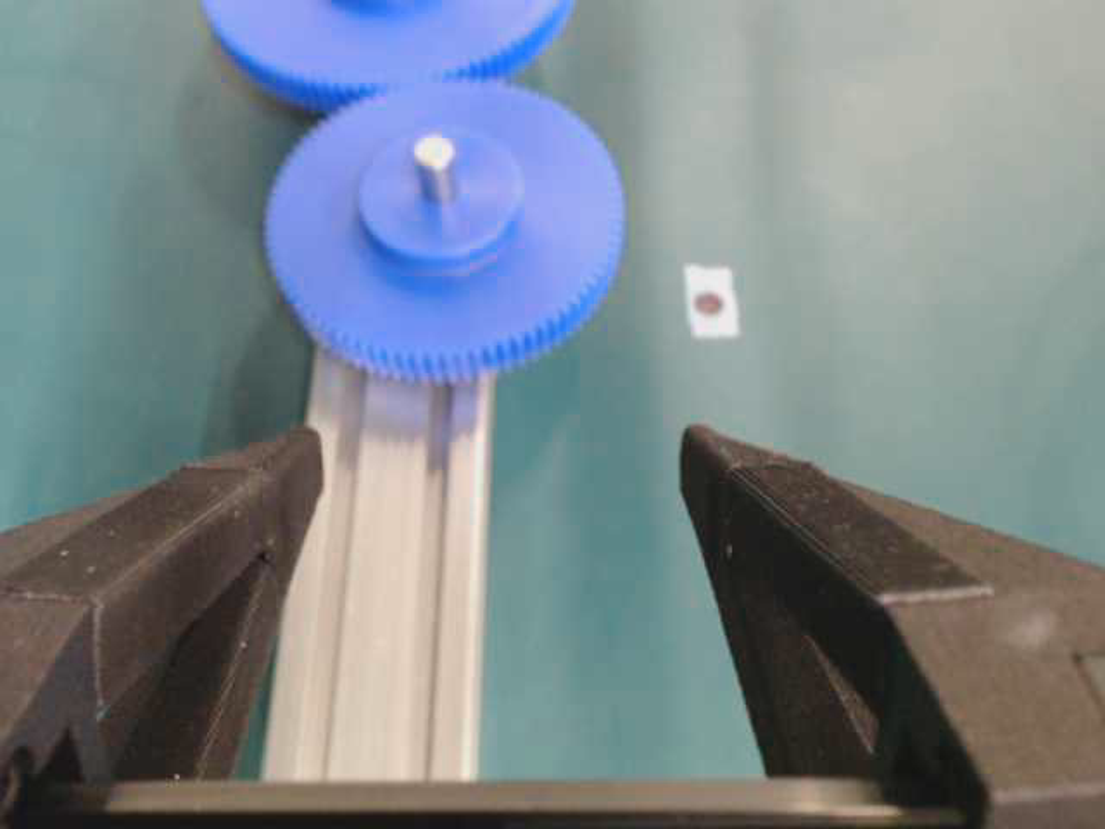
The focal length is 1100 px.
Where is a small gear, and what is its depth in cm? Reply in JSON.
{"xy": [518, 242], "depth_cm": 36.5}
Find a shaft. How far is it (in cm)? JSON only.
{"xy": [435, 164], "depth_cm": 34.8}
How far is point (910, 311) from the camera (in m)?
0.411
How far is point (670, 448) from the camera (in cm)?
38.8
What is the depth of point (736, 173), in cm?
44.5
